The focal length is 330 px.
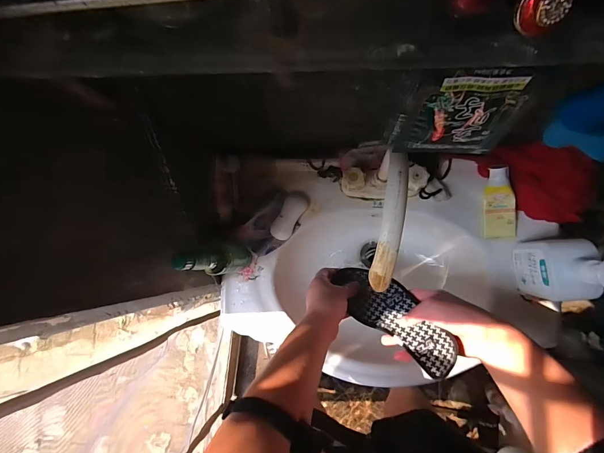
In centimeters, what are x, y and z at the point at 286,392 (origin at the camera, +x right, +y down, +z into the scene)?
(-1.8, 19.0, 37.0)

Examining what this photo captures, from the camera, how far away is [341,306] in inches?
19.92

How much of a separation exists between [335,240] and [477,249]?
0.851 ft

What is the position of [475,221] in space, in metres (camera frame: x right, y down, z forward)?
(0.308, -0.009, 0.580)

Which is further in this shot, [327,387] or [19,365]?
[19,365]

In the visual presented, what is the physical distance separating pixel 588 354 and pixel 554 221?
87.9cm

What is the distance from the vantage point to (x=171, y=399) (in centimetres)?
139.2

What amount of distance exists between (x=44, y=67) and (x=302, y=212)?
0.47 meters

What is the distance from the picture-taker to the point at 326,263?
685mm

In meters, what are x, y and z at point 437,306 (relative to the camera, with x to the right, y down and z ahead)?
(0.181, 0.107, 0.438)

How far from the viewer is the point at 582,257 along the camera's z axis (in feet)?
1.36

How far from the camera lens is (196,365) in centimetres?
137.6

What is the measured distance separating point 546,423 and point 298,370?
0.831ft

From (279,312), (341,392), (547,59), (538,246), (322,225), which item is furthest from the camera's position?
(341,392)

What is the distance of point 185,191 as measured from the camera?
55.9cm

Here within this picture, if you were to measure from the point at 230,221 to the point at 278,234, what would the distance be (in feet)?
0.31

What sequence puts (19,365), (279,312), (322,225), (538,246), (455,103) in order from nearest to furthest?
(455,103)
(538,246)
(279,312)
(322,225)
(19,365)

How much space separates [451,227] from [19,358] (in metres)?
1.98

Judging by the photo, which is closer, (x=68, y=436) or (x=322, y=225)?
(x=322, y=225)

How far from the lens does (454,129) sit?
0.26 meters

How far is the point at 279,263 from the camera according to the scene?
1.973ft

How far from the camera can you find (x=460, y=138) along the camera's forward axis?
10.69 inches

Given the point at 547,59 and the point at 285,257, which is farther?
the point at 285,257
